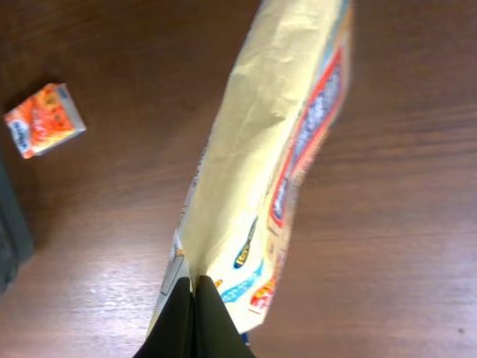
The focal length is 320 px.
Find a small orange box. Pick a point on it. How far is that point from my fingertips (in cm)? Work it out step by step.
Where the fingertips would meet: at (194, 293), depth ≈ 9.5 cm
Small orange box: at (43, 120), depth ≈ 32.3 cm
Ahead = object depth - fingertip depth = 32.3 - 9.5 = 22.8 cm
Right of the fingertips ≈ -15.4 cm
Down from the fingertips ≈ -9.3 cm
Distance = √(ahead² + right² + down²) = √(22.8² + (-15.4)² + (-9.3)²) = 29.0 cm
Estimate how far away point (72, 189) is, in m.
0.372
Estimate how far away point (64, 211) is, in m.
0.385
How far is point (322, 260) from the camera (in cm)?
30.8
